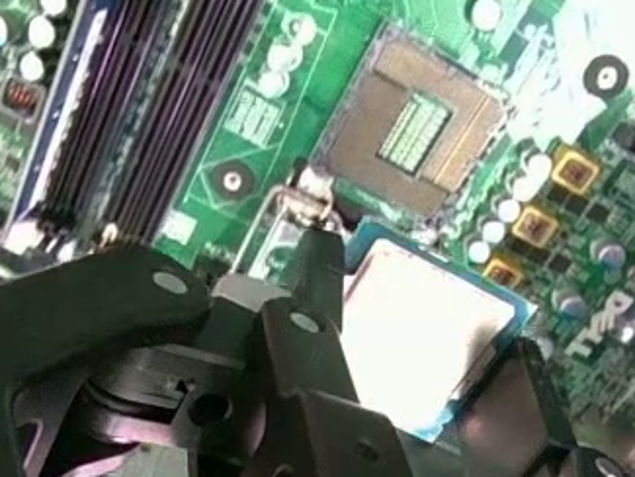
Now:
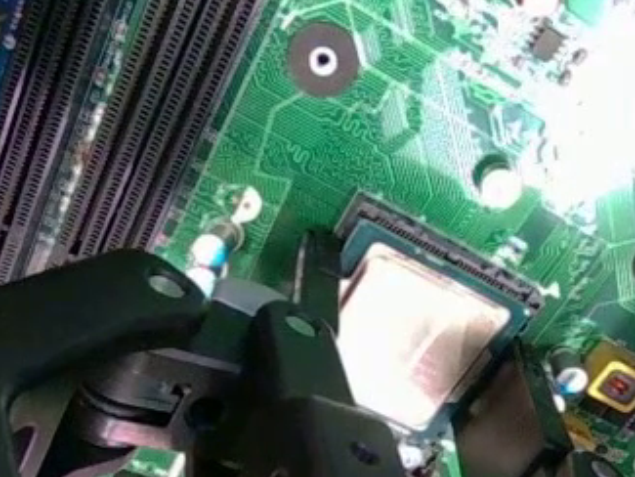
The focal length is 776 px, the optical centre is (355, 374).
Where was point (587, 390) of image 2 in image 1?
[551, 176]
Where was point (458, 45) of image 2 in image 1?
out of view
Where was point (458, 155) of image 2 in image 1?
out of view
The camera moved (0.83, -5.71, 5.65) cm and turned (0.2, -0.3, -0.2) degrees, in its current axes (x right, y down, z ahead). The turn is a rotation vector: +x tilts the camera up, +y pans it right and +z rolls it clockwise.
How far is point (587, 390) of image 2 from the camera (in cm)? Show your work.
In image 1: (551, 176)
Lens distortion: small
With the camera's turn undone = (551, 176) rotated by (-0.2, 0.3, 0.2) degrees = (556, 179)
Shift in y = 179 − 390 = -211 px
Pixels from centre = 179 − 374 = -195 px
Depth = (focal length × move down − pixels from centre × move ahead) / shift = (776 × (-5.71) − (-195) × 5.65) / (-211) = (-4430.96 − (-1101.75)) / (-211) = -3329.21 / (-211) = 15.8 cm
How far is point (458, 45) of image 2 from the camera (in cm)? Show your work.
In image 1: out of view, so can't triangulate
Estimated depth ≈ 12.8 cm
